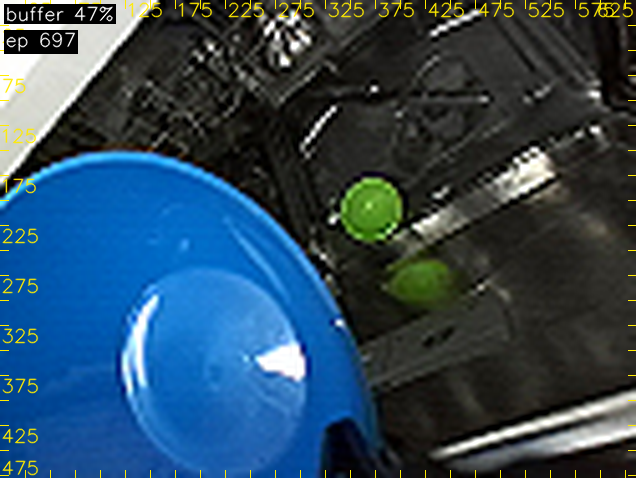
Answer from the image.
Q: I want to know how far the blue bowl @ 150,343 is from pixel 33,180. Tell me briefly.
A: About 8.9 centimeters.
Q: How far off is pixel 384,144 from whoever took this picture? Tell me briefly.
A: Roughly 66.5 centimeters.
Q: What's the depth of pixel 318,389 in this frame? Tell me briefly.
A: Roughly 16.6 centimeters from the viewpoint.
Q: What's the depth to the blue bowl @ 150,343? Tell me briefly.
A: About 21.2 centimeters.
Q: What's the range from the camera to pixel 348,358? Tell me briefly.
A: Close to 13.3 centimeters.
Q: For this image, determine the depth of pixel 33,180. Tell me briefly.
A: Roughly 16.6 centimeters from the viewpoint.
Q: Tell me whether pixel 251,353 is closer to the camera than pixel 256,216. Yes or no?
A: No.
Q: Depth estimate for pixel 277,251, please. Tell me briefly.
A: Pixel 277,251 sits about 15.1 centimeters away.
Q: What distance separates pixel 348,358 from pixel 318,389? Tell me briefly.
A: Best guess: 3.9 centimeters.
